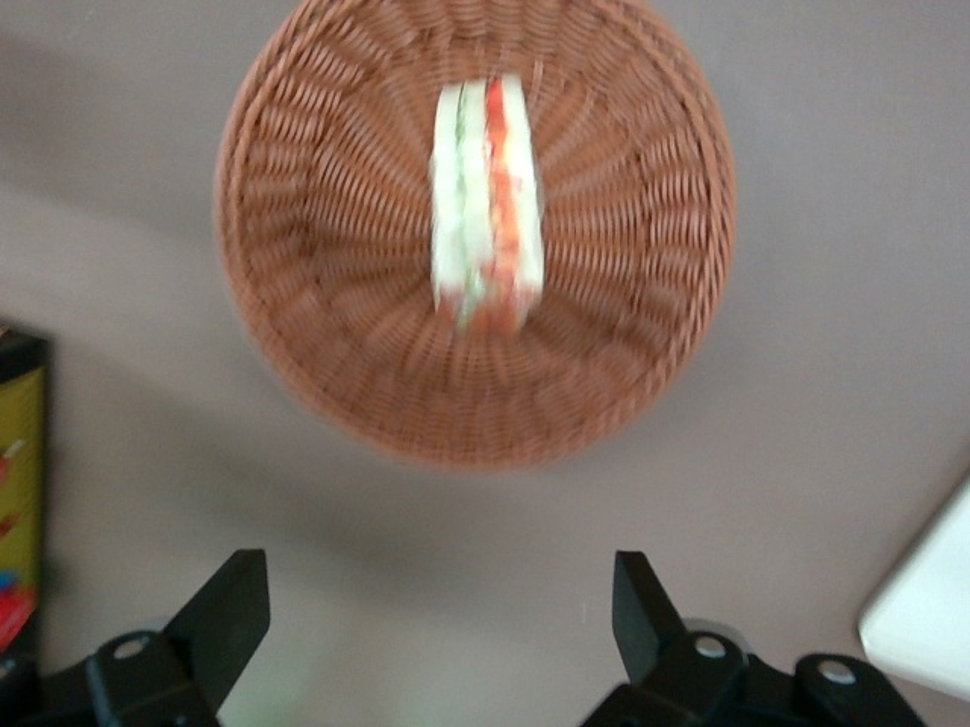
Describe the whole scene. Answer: A round reddish-brown wicker basket sits on a plain grey surface with what looks like a sandwich in it. Two black gripper fingers reach in from the bottom of the view. Part of a black-edged yellow object with colourful marks shows at the left, and the corner of a white object shows at the right.
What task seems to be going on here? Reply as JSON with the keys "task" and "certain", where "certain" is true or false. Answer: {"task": "picking up or putting down food with a gripper", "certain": false}
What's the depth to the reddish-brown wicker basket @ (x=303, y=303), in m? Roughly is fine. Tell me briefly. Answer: Close to 0.38 metres.
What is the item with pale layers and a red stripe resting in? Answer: It is resting in a round woven basket.
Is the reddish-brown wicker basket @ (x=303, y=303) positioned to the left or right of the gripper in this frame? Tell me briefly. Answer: Confirmed: left.
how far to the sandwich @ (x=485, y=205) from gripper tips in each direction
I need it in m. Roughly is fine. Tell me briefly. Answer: Looks like 0.01 metres to the right, 0.11 metres up and 0.13 metres forward.
